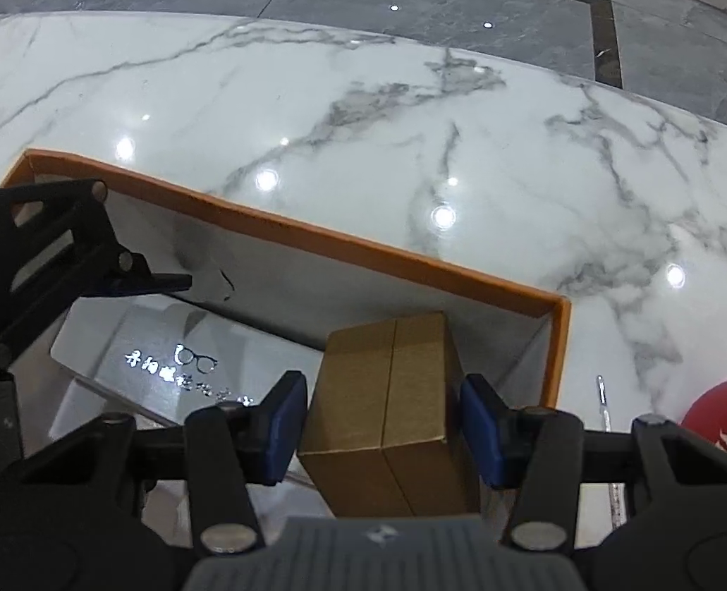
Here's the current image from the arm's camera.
the point at [100, 141] depth (from camera) (inches) = 15
the marble table at [395, 102] z distance from camera (inches) = 14
the thin metal rod at [603, 398] z-depth (inches) = 10
distance from camera to the point at [499, 190] (inches) = 13
3D dist the point at [499, 190] to the marble table at [395, 102] (inches) = 4
the thin metal rod at [603, 398] to the point at [418, 486] straight line (inches) = 7
